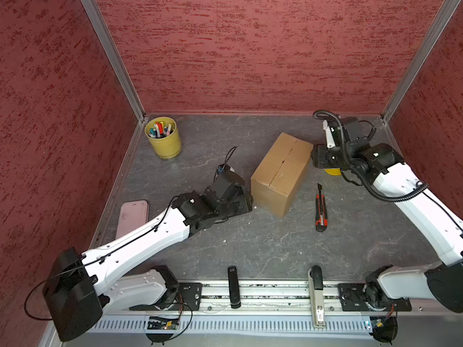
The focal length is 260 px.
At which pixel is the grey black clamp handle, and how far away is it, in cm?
(315, 273), 74.9 cm
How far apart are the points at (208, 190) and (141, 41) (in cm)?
69.3
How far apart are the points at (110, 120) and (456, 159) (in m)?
1.258
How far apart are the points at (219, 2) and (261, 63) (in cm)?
28.0
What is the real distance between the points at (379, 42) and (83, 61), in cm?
105.3
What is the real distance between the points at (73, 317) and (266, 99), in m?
0.987
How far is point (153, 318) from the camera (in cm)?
73.8
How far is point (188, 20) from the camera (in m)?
0.906
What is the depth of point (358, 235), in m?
0.880
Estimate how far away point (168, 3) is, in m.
0.862
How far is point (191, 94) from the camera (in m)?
1.171
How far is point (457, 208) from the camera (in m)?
0.841
